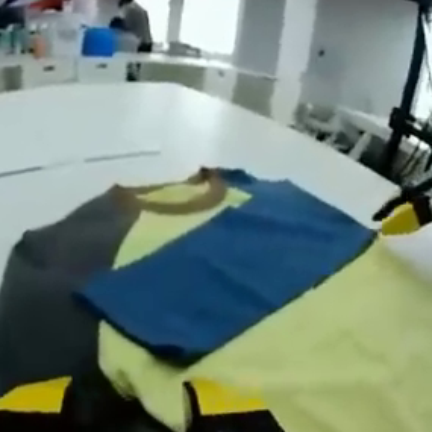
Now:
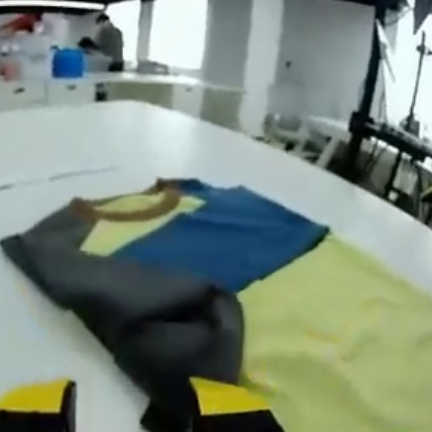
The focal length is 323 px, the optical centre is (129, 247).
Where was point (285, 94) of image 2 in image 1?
[318, 84]
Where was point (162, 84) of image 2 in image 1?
[194, 67]
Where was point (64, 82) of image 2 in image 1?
[94, 61]
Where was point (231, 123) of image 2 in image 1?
[264, 110]
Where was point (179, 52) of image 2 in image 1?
[211, 36]
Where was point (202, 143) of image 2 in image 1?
[240, 130]
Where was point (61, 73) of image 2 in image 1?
[91, 52]
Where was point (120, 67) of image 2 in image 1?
[149, 48]
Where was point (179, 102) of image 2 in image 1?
[212, 86]
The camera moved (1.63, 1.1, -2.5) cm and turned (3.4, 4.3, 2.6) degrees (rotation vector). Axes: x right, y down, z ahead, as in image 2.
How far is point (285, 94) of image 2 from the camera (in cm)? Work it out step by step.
Same point in image 1: (318, 84)
Lens distortion: too large to triangulate
Depth ≈ 393.6 cm
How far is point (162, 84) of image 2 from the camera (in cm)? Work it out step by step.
Same point in image 1: (194, 67)
Lens distortion: too large to triangulate
Depth ≈ 272.0 cm
